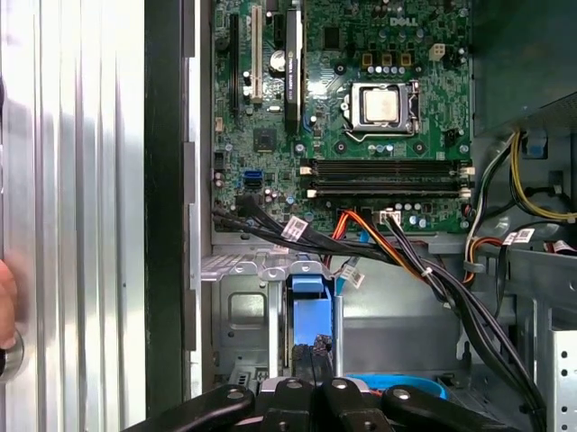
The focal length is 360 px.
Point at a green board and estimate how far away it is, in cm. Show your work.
Location: (431, 22)
Edge pixels: (214, 116), (469, 116)
Size in pixels = 469 - 214 = 255 px
Actual size ≈ 24.3 cm
Distance from the camera = focal length · actual size / size in pixels = 360 · 24.3 / 255 = 34.3 cm
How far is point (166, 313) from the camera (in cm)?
17.7
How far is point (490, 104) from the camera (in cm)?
32.1
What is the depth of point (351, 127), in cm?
33.4
